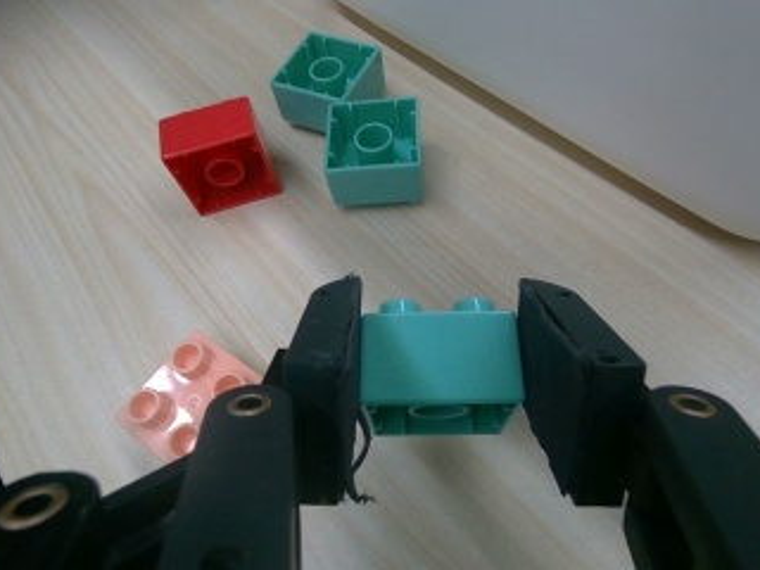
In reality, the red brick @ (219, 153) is 3.2 cm wide.
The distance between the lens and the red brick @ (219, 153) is 17.3 cm.
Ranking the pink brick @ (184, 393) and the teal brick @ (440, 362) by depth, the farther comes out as the pink brick.
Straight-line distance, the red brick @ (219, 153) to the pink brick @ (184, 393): 8.1 cm.
